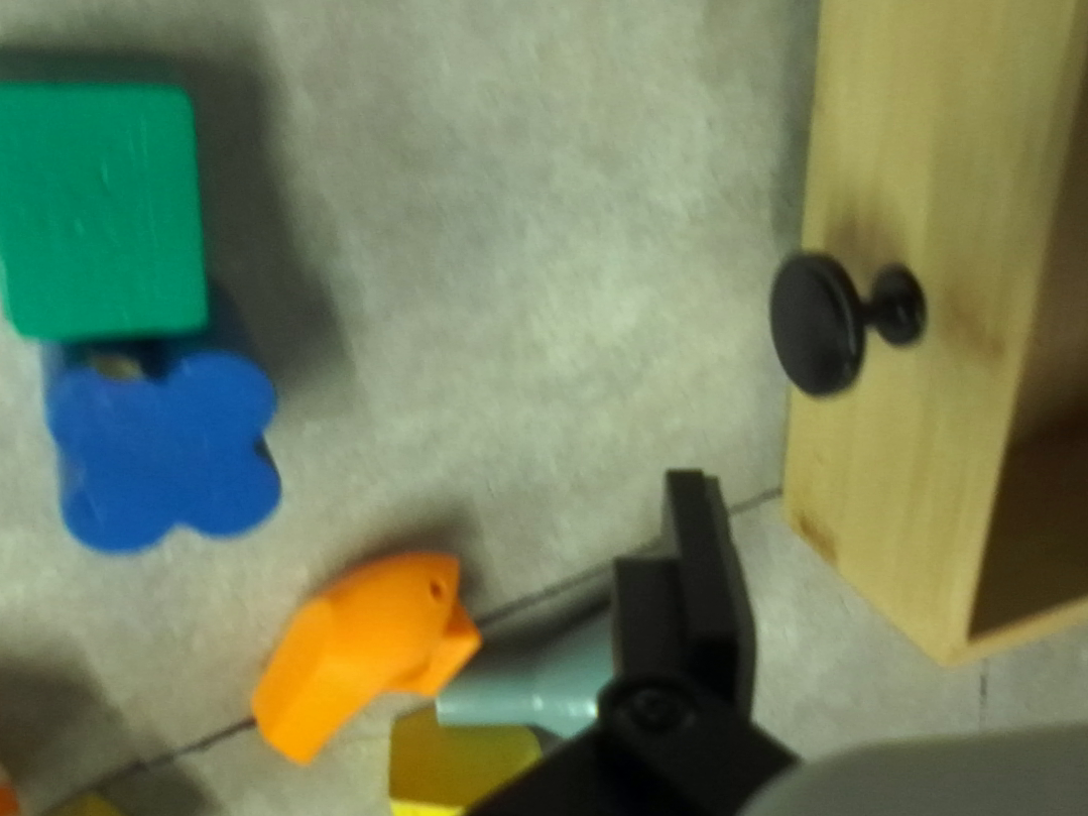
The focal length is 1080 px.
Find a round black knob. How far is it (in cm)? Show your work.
Location: (819, 315)
Endpoints: (771, 325), (925, 325)
Size in the image = 925 - 771 = 154 px
Physical size ≈ 3.2 cm
Depth = focal length * physical size / size in the image = 1080 * 3.2 / 154 = 22.4 cm
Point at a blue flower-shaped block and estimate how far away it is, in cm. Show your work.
Location: (160, 405)
Endpoints: (157, 342), (168, 532)
Size in the image = sqrt((168 - 157)^2 + (532 - 342)^2) = 190 px
Physical size ≈ 3.4 cm
Depth = focal length * physical size / size in the image = 1080 * 3.4 / 190 = 19.3 cm
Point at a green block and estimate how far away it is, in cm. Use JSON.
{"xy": [87, 137], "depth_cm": 16.6}
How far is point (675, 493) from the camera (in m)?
0.138
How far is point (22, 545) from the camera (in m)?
0.226
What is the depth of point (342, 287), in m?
0.228
